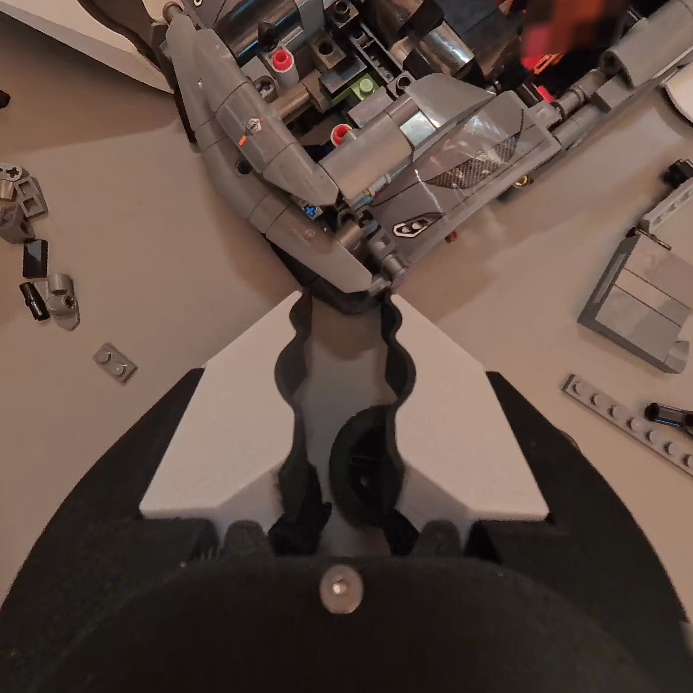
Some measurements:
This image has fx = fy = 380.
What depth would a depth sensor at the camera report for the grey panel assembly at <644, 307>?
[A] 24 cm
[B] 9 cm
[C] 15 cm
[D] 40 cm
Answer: C
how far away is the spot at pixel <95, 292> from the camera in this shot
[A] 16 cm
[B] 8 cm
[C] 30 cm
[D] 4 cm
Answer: A
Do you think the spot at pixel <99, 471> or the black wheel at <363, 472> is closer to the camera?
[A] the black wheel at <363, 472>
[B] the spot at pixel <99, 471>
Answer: B
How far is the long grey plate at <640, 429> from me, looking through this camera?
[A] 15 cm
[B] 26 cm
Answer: A
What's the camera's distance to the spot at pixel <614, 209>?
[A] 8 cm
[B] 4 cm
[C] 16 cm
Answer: C
